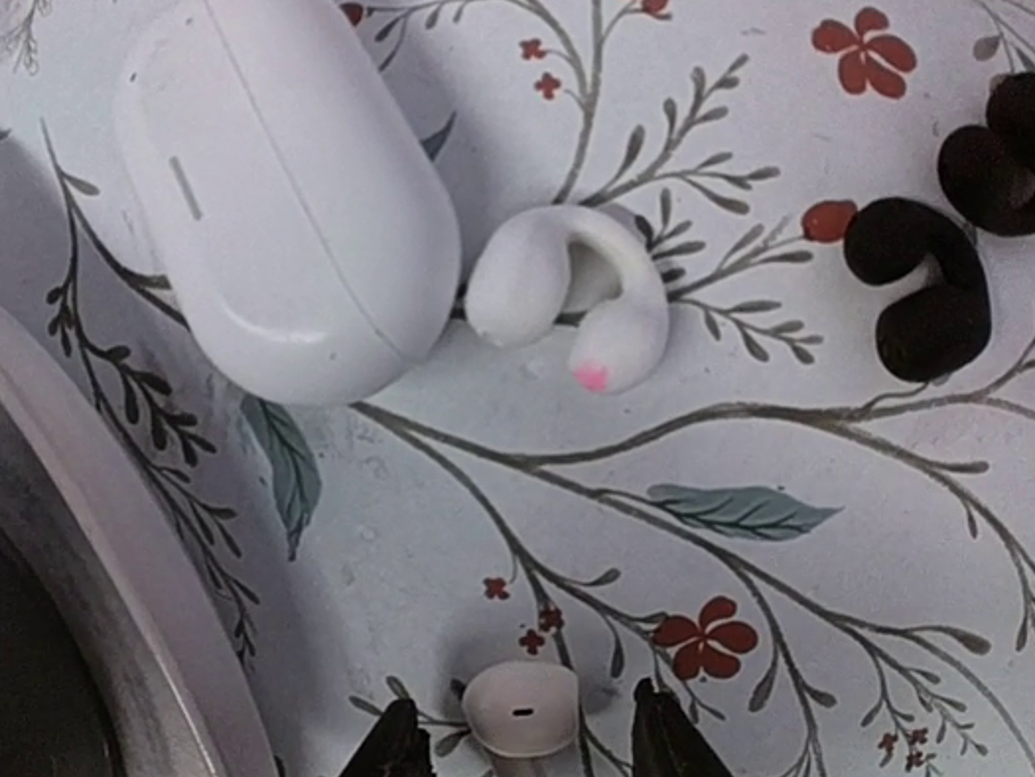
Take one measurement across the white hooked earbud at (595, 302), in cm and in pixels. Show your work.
Physical size ≈ 2.6 cm
Edge pixels: (485, 247), (667, 338)
Size in the image = √((667 - 485)² + (338 - 247)²) = 203 px
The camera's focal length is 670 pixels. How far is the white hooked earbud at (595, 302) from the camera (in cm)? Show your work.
Depth = focal length × physical size / size in the image = 670 × 2.6 / 203 = 8.6 cm
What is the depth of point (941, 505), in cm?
9.1
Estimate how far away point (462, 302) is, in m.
0.096
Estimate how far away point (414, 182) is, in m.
0.080
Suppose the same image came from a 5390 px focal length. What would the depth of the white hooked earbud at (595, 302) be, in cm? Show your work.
Depth = focal length × physical size / size in the image = 5390 × 2.6 / 203 = 69.0 cm
